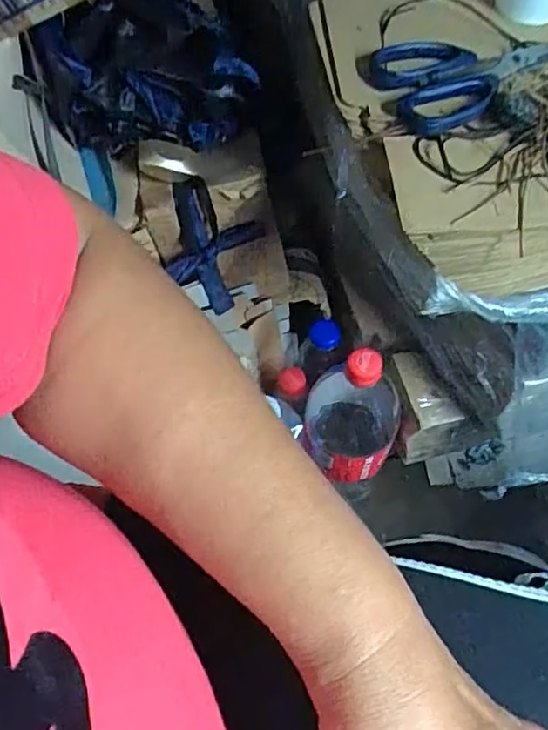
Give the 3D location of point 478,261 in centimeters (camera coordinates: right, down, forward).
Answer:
(13.0, -6.6, 38.7)

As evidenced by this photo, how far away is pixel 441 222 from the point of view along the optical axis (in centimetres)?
37.8

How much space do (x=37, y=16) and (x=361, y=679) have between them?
0.433m

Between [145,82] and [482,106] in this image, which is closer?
[482,106]

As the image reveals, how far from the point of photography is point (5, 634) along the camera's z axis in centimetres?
14.4

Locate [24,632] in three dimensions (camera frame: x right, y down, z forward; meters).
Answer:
(-0.062, 0.066, 0.152)

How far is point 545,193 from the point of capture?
0.386 meters

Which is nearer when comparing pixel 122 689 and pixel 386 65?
pixel 122 689

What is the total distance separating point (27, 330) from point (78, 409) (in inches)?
1.44

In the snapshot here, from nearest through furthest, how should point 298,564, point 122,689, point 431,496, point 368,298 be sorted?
point 122,689 < point 298,564 < point 368,298 < point 431,496

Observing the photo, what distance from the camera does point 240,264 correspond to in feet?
1.928

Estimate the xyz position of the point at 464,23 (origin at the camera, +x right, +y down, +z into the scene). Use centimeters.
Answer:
(14.0, -25.0, 45.3)

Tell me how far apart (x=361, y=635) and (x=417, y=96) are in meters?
0.354

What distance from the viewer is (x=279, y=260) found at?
603mm

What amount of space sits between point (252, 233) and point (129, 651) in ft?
1.355

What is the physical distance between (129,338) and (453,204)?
9.57 inches

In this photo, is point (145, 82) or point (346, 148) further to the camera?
point (145, 82)

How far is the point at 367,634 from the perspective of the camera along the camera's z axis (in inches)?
8.17

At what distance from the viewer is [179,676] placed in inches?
8.92

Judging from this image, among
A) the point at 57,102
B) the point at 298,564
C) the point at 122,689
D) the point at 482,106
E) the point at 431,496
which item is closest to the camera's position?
the point at 122,689

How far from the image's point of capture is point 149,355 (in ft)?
0.748

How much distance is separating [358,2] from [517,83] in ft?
0.471

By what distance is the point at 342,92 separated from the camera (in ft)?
1.388
